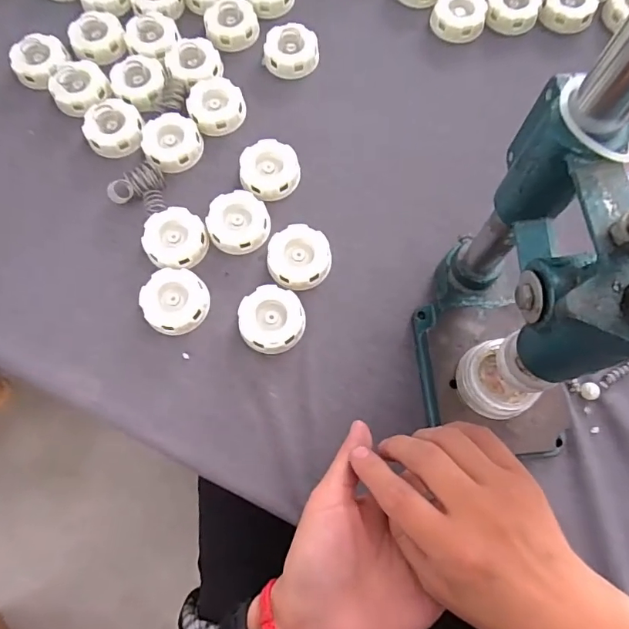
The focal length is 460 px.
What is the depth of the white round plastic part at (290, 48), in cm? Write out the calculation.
Edges: (263, 54), (319, 54)
True size ≈ 6.5 cm
Size in the image = 319 − 263 = 56 px
Distance from the camera = focal length × true size ÷ size in the image = 460 × 6.5 ÷ 56 = 53.4 cm
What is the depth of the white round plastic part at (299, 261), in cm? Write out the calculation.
Edges: (299, 223), (299, 291)
True size ≈ 6.7 cm
Size in the image = 291 − 223 = 68 px
Distance from the camera = focal length × true size ÷ size in the image = 460 × 6.7 ÷ 68 = 45.3 cm
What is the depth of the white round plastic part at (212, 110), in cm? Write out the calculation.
Edges: (186, 106), (246, 106)
True size ≈ 6.7 cm
Size in the image = 246 − 186 = 60 px
Distance from the camera = focal length × true size ÷ size in the image = 460 × 6.7 ÷ 60 = 51.4 cm
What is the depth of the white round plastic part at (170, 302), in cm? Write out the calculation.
Edges: (138, 302), (210, 302)
True size ≈ 7.0 cm
Size in the image = 210 − 138 = 72 px
Distance from the camera = focal length × true size ÷ size in the image = 460 × 7.0 ÷ 72 = 44.7 cm
